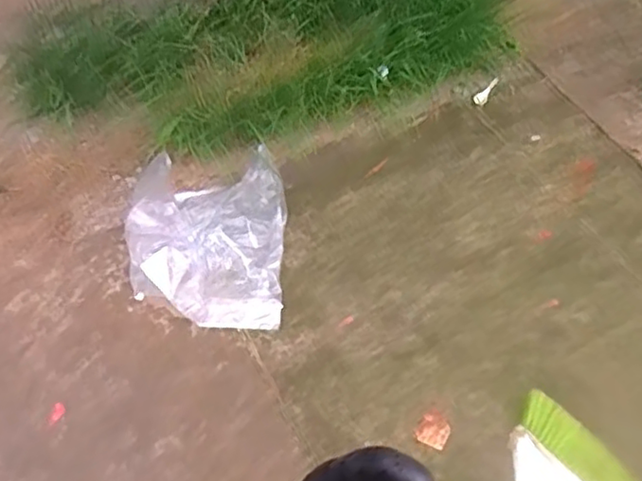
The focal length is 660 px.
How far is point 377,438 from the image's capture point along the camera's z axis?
48.43 inches

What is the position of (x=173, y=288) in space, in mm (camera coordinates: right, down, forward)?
(-303, 98, 1351)

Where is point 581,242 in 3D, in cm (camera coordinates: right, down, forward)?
(60.4, 0.5, 152.2)

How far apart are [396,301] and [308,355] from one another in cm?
22.9

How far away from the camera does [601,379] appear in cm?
133.4

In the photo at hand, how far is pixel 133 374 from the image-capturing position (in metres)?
1.29

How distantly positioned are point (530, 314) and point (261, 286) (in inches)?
22.93

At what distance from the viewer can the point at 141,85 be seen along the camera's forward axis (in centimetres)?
160.0

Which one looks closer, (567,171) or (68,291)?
(68,291)

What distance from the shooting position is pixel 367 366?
1325 millimetres

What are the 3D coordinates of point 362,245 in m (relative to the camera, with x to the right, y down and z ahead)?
(0.093, 0.012, 1.491)

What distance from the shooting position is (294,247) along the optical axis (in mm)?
1465

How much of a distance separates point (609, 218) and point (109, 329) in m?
1.17

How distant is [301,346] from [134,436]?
0.36 m

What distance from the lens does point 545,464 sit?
116.9 centimetres

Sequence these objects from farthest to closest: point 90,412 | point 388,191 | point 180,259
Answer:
point 388,191 → point 180,259 → point 90,412

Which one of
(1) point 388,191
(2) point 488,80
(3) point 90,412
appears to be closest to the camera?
(3) point 90,412

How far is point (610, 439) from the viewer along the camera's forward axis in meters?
1.27

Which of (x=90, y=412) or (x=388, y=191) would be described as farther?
(x=388, y=191)

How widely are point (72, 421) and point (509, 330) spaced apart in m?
0.90

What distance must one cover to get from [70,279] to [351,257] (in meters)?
0.61

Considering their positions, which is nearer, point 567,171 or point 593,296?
point 593,296

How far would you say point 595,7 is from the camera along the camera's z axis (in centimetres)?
201.0
